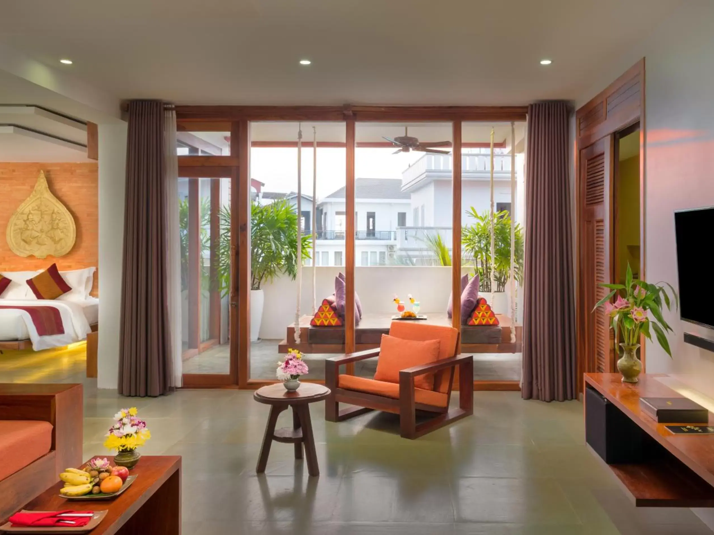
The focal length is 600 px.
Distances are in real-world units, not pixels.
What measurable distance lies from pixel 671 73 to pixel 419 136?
12.9 ft

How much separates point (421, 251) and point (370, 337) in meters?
2.53

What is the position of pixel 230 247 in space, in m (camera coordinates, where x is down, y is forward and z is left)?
(-0.19, 5.82, 1.24)

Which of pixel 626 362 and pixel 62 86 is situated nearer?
pixel 626 362

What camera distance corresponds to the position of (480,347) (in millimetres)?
5839

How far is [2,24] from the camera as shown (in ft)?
11.7

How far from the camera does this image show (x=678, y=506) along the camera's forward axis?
8.28 ft

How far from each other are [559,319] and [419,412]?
5.25ft

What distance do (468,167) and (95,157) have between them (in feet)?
13.2

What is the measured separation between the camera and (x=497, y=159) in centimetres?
734

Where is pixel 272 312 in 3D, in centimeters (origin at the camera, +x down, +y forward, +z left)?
(64, 841, 120)

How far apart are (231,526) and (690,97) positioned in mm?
3207

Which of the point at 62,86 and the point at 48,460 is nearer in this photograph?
the point at 48,460

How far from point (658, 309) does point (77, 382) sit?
17.8 feet

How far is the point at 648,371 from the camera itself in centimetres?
371

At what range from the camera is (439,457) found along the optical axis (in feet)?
12.7

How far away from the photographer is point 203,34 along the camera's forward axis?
12.3ft

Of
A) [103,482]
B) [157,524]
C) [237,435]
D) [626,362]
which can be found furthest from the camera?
[237,435]

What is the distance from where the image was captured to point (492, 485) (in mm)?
3394

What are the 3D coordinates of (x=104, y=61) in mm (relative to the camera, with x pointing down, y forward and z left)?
(-1509, 4349, 1842)

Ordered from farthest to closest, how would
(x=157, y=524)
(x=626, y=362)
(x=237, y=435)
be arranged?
1. (x=237, y=435)
2. (x=626, y=362)
3. (x=157, y=524)

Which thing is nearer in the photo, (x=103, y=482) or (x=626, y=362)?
(x=103, y=482)

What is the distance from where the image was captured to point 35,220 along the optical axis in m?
8.81
